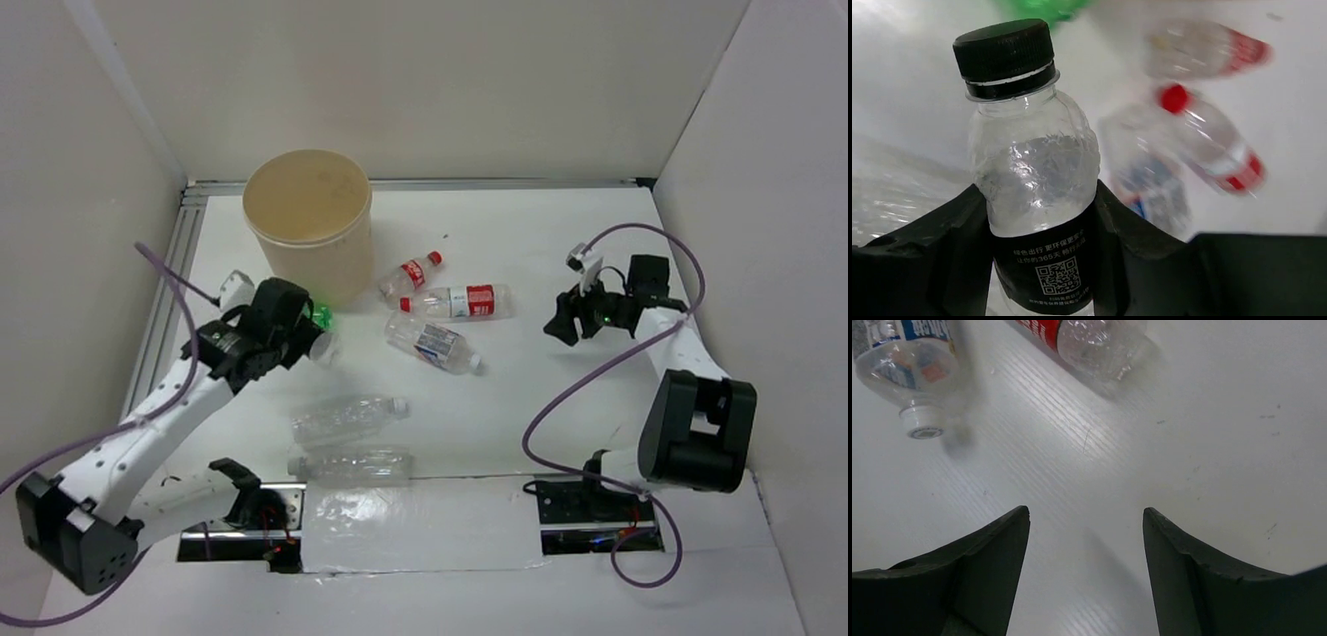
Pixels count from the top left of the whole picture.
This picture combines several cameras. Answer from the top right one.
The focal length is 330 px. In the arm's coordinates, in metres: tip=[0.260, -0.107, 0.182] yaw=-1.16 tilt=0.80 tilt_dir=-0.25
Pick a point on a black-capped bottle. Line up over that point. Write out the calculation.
Black-capped bottle: at (1034, 160)
Spot straight below the gripper: (948, 119)
Offset right in the picture ≈ -0.023 m, ignoring height (the point only appears right of the landing spot because of the viewpoint)
Offset up in the picture ≈ 0.025 m, ignoring height (the point only appears below the landing spot because of the viewpoint)
Picture right, in the arm's axes = (cos(yaw), sin(yaw)) = (cos(-1.16), sin(-1.16)) = (0.399, -0.917)
Picture up, in the arm's axes = (-sin(yaw), cos(yaw)) = (0.917, 0.399)
Move = offset right × picture right + offset up × picture up = -0.023 × (0.399, -0.917) + 0.025 × (0.917, 0.399) = (0.014, 0.031) m
Target = tip + move = (0.260, -0.107) + (0.014, 0.031) = (0.274, -0.076) m
Length of the move = √(0.014² + 0.031²) = 0.034 m
Lined up to begin with (within 0.02 m)? 0.034 ≥ 0.02, so no
